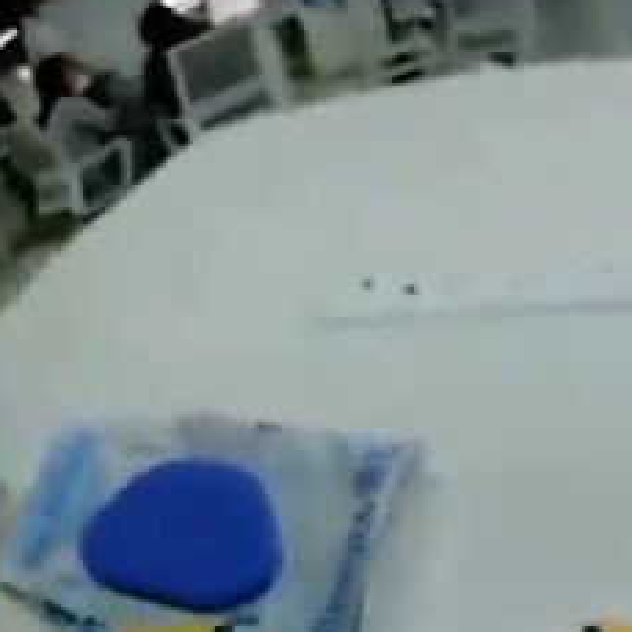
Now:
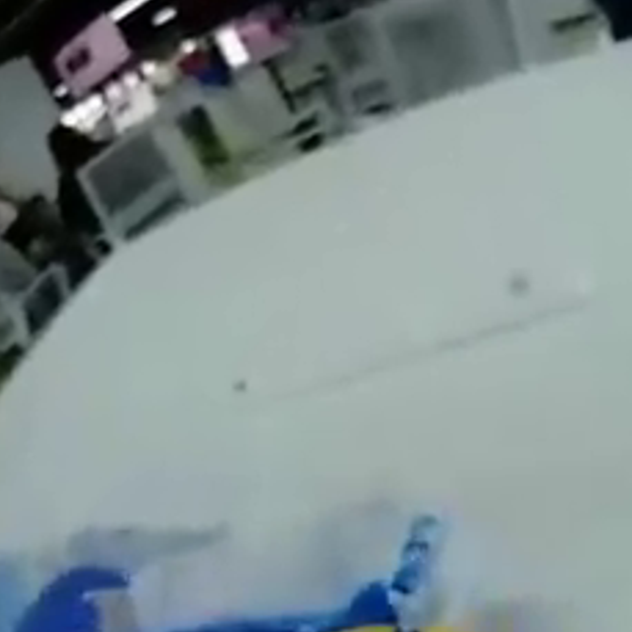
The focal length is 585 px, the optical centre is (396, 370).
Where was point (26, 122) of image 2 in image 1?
out of view
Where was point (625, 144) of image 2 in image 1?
out of view
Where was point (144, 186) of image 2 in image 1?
[232, 81]
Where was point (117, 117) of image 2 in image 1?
[214, 8]
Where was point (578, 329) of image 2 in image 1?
out of view
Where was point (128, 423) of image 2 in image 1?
[251, 303]
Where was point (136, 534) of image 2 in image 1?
[283, 432]
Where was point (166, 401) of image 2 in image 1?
[305, 288]
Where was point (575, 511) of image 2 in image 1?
out of view
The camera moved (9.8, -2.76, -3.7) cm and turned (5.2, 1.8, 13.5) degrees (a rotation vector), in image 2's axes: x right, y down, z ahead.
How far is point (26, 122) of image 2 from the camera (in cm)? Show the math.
In image 1: out of view, so can't triangulate
Estimated depth ≈ 402.7 cm
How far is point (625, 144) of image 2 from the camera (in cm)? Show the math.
In image 1: out of view, so can't triangulate
Estimated depth ≈ 44.6 cm
